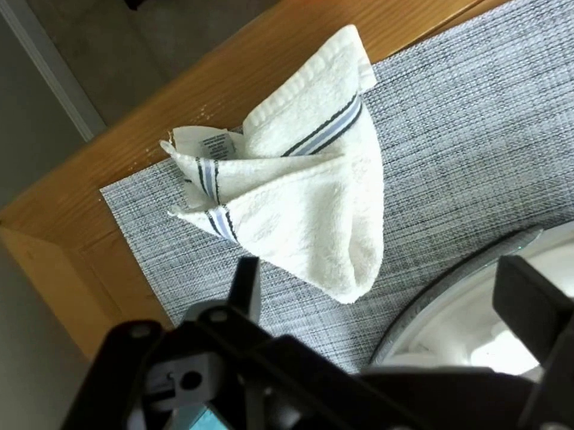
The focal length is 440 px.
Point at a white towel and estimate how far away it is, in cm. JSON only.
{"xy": [284, 181], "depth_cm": 33.2}
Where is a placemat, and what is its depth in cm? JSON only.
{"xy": [505, 103], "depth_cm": 33.4}
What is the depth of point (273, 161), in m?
0.33
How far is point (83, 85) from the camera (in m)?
1.14
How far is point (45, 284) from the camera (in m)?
0.48
